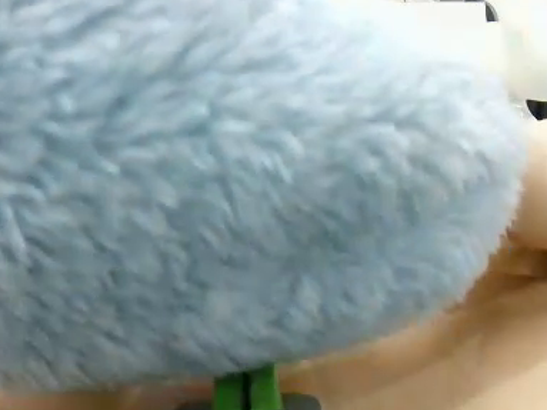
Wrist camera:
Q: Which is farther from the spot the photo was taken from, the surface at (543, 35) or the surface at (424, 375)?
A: The surface at (543, 35) is farther.
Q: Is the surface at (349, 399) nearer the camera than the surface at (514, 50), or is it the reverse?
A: The surface at (349, 399), I think.
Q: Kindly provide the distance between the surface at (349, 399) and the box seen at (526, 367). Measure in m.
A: My estimate is 0.071 meters.
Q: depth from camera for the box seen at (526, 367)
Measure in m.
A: Estimated at 0.173 meters.
